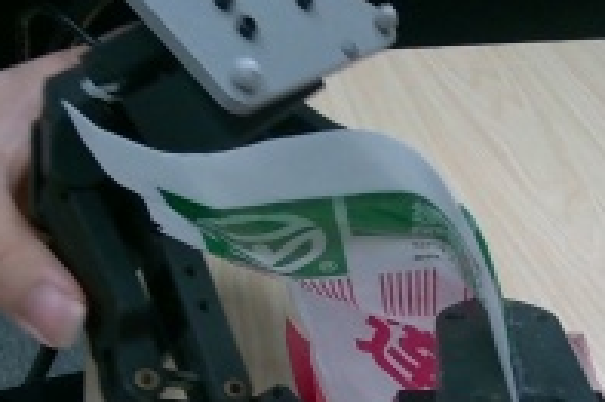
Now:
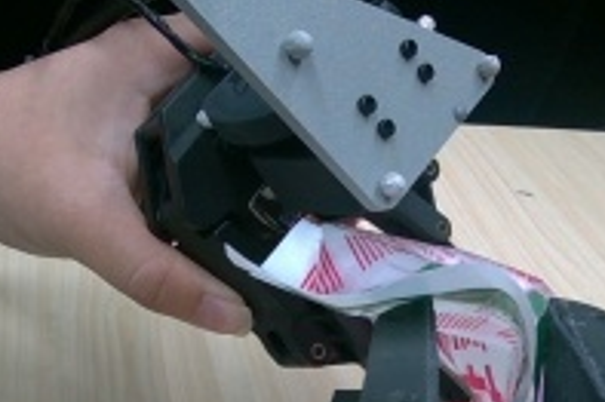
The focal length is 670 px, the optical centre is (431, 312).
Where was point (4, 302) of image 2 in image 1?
hidden
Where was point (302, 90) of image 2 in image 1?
moved
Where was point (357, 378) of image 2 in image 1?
hidden
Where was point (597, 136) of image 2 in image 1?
out of view
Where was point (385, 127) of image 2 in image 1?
moved
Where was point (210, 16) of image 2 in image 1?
moved
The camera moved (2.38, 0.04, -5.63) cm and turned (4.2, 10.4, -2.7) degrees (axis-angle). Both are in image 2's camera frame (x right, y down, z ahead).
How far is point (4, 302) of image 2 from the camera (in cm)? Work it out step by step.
Match in image 1: hidden, so can't triangulate
Depth by eye ~ 32.4 cm
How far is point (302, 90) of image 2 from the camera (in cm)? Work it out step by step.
Match in image 1: it moved, so can't triangulate
Depth by eye ~ 13.9 cm
